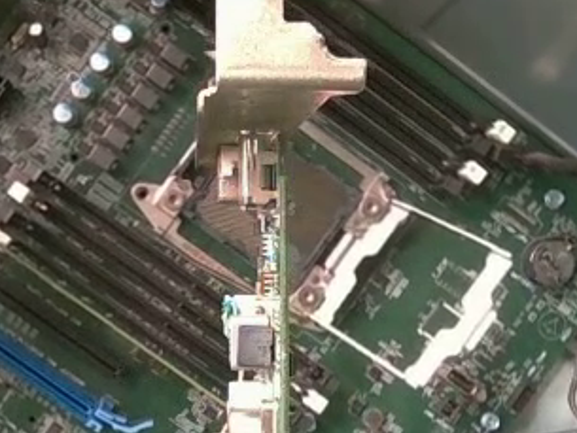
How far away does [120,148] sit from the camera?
0.31 metres

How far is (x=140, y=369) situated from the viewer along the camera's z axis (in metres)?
0.31

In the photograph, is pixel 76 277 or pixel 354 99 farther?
pixel 354 99

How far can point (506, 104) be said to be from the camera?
1.096 ft

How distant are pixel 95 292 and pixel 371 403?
12.9cm

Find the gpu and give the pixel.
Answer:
(254,350)

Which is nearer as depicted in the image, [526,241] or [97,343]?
[97,343]

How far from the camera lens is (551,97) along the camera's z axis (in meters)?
0.31

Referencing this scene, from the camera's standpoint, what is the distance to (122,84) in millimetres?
316

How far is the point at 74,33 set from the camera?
1.034ft

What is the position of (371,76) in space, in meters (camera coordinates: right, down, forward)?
(0.034, -0.059, 0.331)

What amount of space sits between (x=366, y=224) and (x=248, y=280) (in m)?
0.06

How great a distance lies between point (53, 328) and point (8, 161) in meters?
0.07

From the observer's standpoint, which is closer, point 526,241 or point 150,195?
point 150,195

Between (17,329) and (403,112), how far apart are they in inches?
7.41

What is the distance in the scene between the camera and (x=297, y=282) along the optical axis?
1.052 ft

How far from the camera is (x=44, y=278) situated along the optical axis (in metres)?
0.28

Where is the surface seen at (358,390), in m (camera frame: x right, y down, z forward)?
(0.030, 0.076, 0.324)
